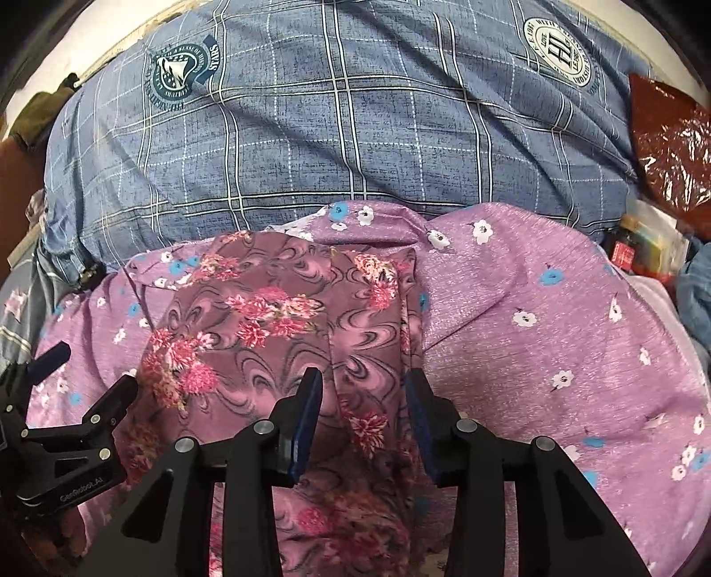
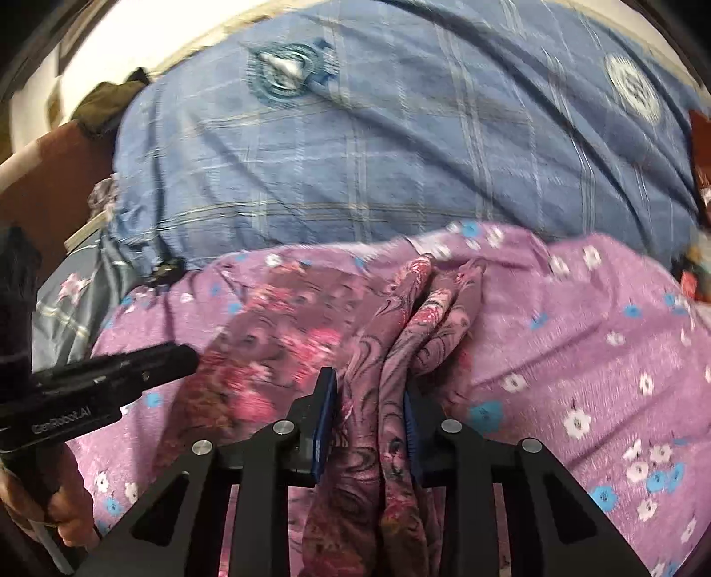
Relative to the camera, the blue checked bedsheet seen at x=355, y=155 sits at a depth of 298 mm.
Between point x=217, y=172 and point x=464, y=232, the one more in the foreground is point x=464, y=232.
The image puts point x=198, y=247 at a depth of 392 mm.
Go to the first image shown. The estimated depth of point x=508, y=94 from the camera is 213 mm.
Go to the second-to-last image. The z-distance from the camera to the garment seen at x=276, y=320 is 176 mm.
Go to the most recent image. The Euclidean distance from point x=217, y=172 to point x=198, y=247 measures 129 mm.
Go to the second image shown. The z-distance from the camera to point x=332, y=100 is 272 mm.
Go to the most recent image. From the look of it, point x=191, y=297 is 324 mm from the camera.
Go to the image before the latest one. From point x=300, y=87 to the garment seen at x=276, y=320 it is 262 mm.
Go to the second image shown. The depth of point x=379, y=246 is 317 mm.
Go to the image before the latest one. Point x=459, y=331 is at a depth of 208 mm.
